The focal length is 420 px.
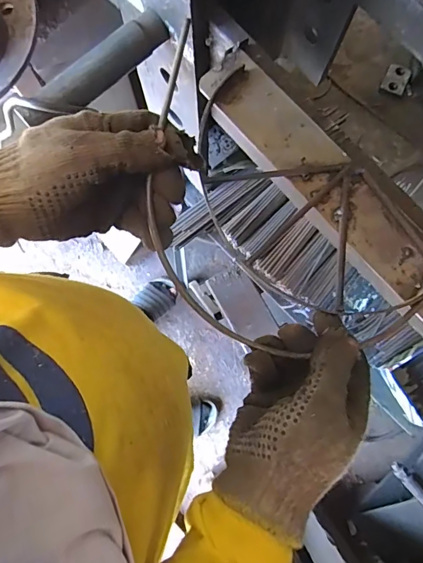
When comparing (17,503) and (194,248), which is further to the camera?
(194,248)

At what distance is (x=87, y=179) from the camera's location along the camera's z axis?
0.266 metres

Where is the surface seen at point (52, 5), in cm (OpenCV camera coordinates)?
(-21.7, -37.8, 55.3)

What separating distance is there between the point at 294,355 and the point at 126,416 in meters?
0.123

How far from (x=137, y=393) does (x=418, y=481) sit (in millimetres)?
786

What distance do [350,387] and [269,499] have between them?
0.090 m

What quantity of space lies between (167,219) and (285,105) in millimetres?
137

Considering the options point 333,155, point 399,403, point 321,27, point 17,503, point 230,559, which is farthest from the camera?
point 399,403

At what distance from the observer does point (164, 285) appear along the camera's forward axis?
127.3 cm

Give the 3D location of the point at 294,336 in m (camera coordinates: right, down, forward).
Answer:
(0.060, 0.039, 0.306)

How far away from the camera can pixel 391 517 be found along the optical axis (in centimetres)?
104.9

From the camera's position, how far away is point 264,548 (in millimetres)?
262

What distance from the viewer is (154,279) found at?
4.211 ft

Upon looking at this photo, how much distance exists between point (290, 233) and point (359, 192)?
0.541 m

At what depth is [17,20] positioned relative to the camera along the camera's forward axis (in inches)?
18.20

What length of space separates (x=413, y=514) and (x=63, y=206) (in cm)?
109.2

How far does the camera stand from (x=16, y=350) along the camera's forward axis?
0.792 feet

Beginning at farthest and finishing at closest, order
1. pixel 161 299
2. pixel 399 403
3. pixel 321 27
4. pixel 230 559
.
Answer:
1. pixel 161 299
2. pixel 399 403
3. pixel 321 27
4. pixel 230 559

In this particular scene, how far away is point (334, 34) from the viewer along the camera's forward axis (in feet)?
2.175

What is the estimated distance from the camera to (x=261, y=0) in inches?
23.87

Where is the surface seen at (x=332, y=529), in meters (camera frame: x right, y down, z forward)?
(0.339, 0.693, 1.220)
